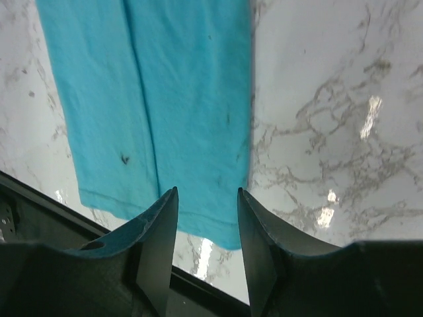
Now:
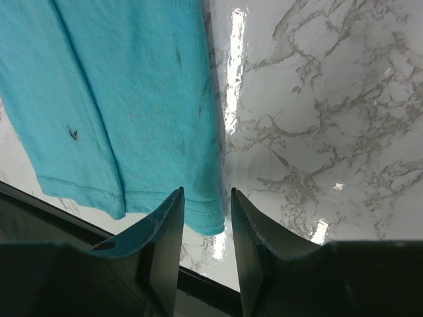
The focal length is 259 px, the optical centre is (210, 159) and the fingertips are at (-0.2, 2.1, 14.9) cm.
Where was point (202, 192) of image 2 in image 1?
[231, 216]
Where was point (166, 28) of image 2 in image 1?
[222, 100]
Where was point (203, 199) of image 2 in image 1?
[231, 222]
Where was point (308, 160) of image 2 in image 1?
[312, 200]
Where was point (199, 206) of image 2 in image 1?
[226, 226]
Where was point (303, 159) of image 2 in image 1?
[308, 199]
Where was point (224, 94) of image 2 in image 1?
[256, 148]
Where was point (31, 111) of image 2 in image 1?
[90, 137]
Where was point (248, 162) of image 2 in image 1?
[267, 197]
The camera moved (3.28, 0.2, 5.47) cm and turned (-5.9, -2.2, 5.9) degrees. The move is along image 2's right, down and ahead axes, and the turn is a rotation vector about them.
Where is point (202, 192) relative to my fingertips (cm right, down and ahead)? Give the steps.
Same point in image 1: (231, 216)
Lens distortion: small
Without the rotation = (231, 216) rotated by (5.9, 2.2, -5.9) degrees = (245, 186)
Parallax in x = 245 - 202 = 43 px
Pixels from centre = 245 - 210 = 35 px
Depth = (focal length · move right - pixels from centre · move ahead) / parallax = (259 · 3.28 - 35 · 5.47) / 43 = (849.52 - 191.45) / 43 = 658.07 / 43 = 15.3 cm
Right of the camera = (x - centre x) · depth / focal length = (202 - 210) · 15.3 / 259 = -0.5 cm
Down from the camera = (y - centre y) · depth / focal length = (192 - 159) · 15.3 / 259 = 1.9 cm
From the fingertips = (right, down, depth) - fingertips = (-0.5, 1.9, 15.3) - (-0.2, 2.1, 14.9) = (-0.3, -0.2, 0.4) cm
Is that point where the fingertips would close? yes
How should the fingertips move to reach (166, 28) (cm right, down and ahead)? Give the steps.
Same point in image 1: (222, 100)
Lens distortion: small
Without the rotation = (222, 100) rotated by (5.9, 2.2, -5.9) degrees = (225, 70)
Parallax in x = 225 - 166 = 59 px
Pixels from centre = 225 - 210 = 15 px
Depth = (focal length · move right - pixels from centre · move ahead) / parallax = (259 · 3.28 - 15 · 5.47) / 59 = (849.52 - 82.05) / 59 = 767.47 / 59 = 13.0 cm
Right of the camera = (x - centre x) · depth / focal length = (166 - 210) · 13.0 / 259 = -2.2 cm
Down from the camera = (y - centre y) · depth / focal length = (28 - 159) · 13.0 / 259 = -6.6 cm
From the fingertips = (right, down, depth) - fingertips = (-2.2, -6.6, 13.0) - (-0.2, 2.1, 14.9) = (-2.0, -8.7, -1.9) cm
Is that point where the fingertips would close? no
